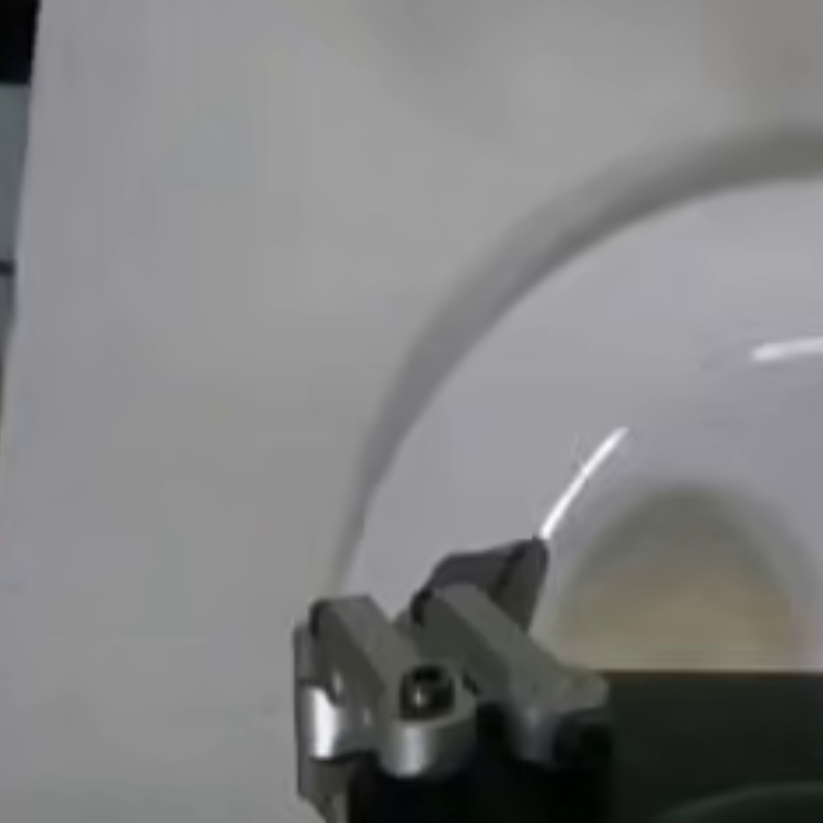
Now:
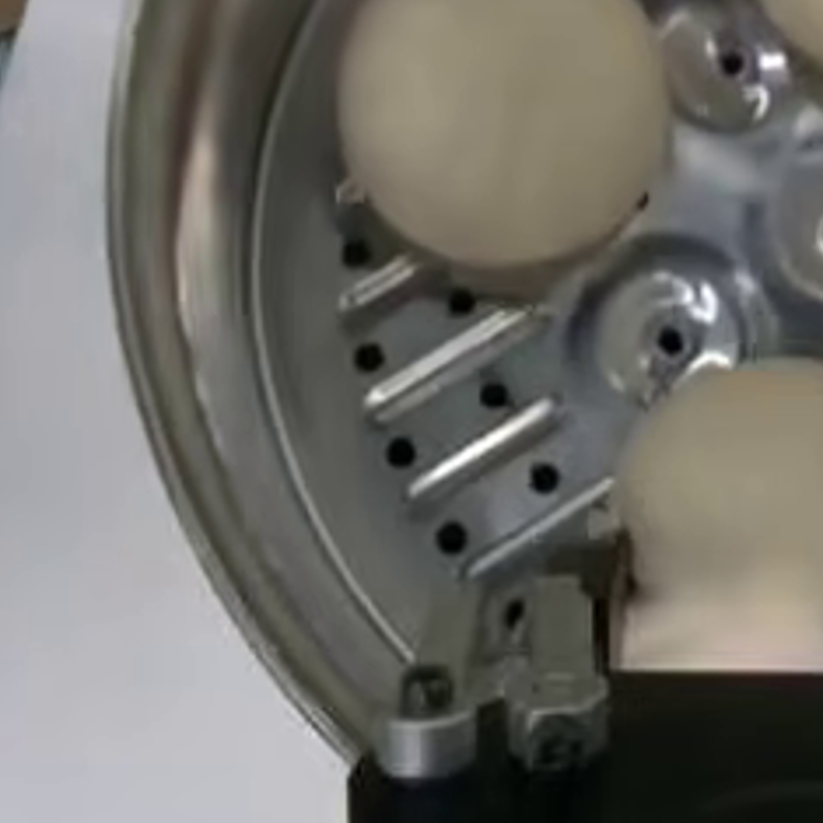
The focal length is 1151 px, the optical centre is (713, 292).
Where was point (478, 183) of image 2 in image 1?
out of view
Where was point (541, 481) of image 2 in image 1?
out of view
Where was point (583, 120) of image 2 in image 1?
out of view
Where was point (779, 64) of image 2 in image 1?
out of view
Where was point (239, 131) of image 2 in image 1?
out of view
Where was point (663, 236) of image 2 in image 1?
out of view
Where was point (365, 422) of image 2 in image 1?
out of view
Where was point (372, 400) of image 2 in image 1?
out of view
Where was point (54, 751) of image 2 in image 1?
out of view
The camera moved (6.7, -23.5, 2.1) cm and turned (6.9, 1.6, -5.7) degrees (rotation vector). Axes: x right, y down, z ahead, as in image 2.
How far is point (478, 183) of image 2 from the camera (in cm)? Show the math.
In image 1: out of view, so can't triangulate
Depth: about 24.1 cm
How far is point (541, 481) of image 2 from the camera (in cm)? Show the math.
In image 1: out of view, so can't triangulate
Depth: about 27.2 cm
